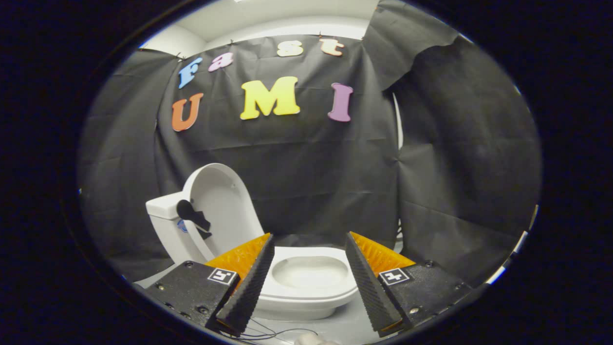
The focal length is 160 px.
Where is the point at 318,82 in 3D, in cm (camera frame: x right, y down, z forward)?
(7.4, -69.1, 88.4)

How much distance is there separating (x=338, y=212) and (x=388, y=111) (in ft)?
2.880

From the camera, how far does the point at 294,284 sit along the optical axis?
1.315 ft

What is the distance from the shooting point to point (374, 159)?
0.971 m

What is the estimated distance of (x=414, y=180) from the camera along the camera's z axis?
769 millimetres

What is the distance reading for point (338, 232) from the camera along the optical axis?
3.555 feet

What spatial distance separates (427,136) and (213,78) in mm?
1542

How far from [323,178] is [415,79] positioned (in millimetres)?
952

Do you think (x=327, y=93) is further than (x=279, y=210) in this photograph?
No

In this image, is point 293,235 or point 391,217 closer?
point 391,217

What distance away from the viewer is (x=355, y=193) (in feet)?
3.437

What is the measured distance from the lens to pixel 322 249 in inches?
20.73

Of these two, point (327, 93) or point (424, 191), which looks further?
point (327, 93)

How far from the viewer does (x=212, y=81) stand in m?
0.845

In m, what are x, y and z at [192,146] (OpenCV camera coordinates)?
(-0.876, -0.226, 0.951)

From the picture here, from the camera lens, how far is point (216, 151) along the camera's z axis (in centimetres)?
97.3

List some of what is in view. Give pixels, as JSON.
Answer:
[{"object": "toilet", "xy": [308, 289]}, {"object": "lid", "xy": [223, 211]}, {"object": "black cloth wall", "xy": [459, 167]}, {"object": "tank", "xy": [164, 225]}]

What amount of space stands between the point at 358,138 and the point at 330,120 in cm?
22.7
